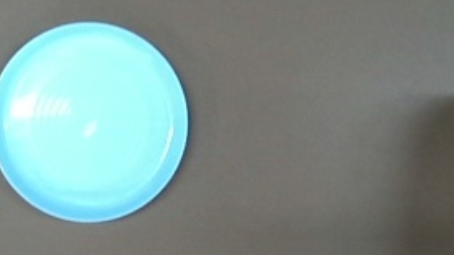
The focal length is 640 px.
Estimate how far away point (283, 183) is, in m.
0.62
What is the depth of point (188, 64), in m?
0.61
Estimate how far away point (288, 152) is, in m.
0.62
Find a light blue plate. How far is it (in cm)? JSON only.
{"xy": [90, 120], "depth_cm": 60.1}
